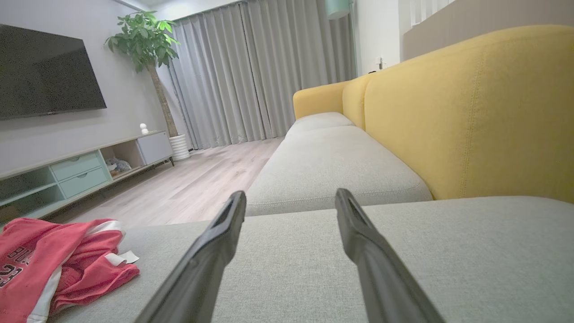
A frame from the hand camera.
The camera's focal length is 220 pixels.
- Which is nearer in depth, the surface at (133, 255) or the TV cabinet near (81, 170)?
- The surface at (133, 255)
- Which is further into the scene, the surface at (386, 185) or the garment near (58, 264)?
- The surface at (386, 185)
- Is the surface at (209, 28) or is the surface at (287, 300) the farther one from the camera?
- The surface at (209, 28)
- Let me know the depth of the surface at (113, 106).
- 258.8 cm
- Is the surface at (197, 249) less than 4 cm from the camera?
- No
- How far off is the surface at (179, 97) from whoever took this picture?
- 376.2 cm
